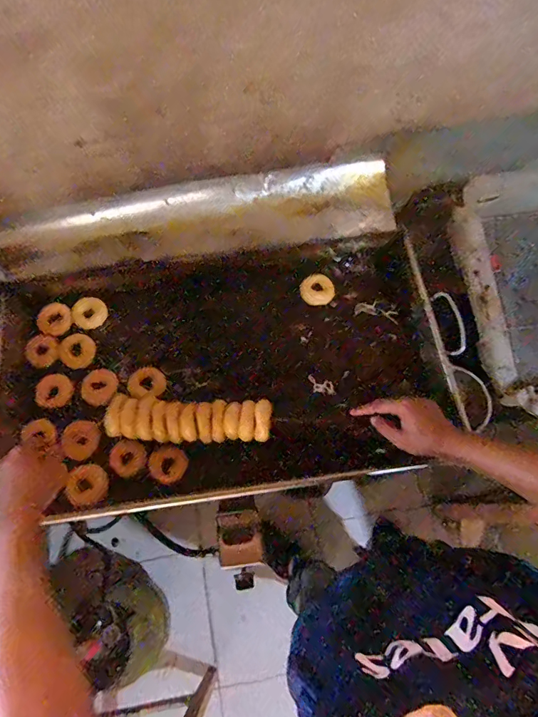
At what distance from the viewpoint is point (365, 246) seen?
0.88 metres

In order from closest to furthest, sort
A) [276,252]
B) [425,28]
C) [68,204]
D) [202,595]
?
[425,28] < [68,204] < [276,252] < [202,595]

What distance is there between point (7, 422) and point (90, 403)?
6.37 inches

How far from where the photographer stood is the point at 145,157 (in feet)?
2.55

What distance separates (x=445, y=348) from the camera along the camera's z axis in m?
0.78

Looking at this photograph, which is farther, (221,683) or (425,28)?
(221,683)

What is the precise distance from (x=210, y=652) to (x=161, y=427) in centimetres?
105.2

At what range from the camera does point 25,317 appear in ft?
2.82

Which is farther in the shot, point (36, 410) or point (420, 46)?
point (36, 410)

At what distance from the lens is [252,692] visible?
132.3 cm

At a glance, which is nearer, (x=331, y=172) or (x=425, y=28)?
(x=425, y=28)

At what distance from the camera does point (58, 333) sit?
880 millimetres

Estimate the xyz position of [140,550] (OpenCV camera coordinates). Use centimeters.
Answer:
(-48.0, 71.2, 154.2)

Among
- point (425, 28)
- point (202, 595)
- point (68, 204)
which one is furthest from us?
point (202, 595)

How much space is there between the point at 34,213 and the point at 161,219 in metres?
0.24

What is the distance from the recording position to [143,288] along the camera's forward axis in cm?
92.3

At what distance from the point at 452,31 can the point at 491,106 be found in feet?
0.61

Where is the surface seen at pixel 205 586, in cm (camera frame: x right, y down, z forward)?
(-23.3, 83.1, 153.0)

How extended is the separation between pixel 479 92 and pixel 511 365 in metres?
0.49

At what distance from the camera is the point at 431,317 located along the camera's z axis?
804 mm

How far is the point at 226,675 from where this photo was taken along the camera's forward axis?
1347mm

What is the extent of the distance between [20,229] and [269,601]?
55.08 inches

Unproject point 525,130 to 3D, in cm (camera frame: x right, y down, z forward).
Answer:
(49.4, -44.1, 80.9)
